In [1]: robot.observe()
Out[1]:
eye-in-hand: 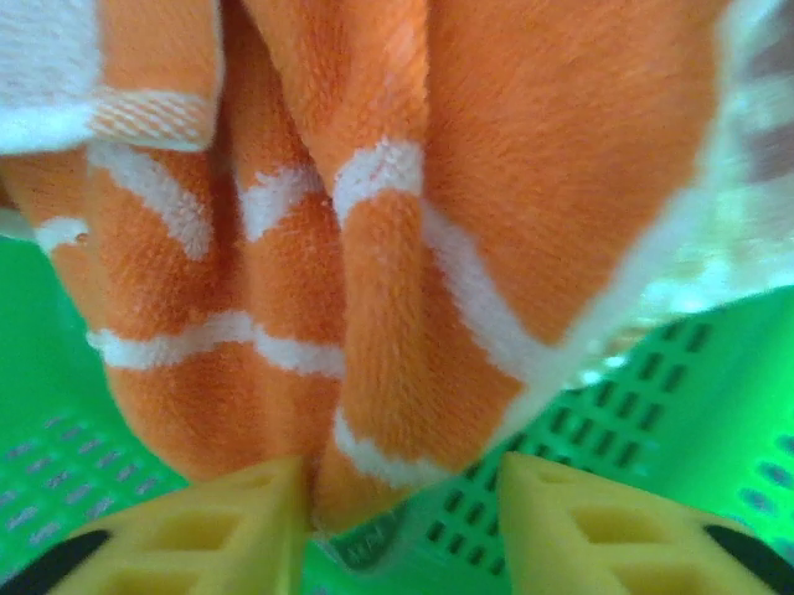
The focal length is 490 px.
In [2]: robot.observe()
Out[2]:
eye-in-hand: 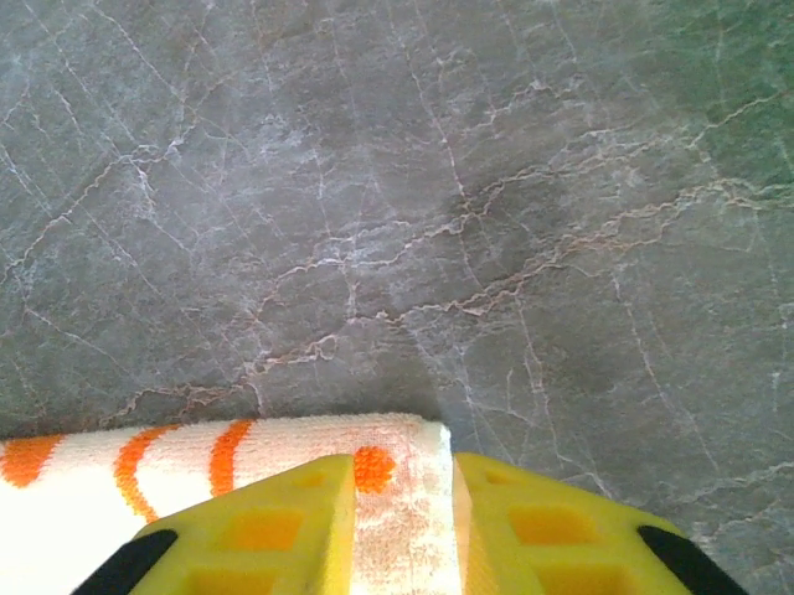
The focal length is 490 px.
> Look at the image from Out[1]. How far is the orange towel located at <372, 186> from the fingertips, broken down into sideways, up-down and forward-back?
0.5 centimetres to the left, 5.6 centimetres up, 0.1 centimetres forward
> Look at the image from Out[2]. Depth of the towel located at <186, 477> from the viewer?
around 11.8 centimetres
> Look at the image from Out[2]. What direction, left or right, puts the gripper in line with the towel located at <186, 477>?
left
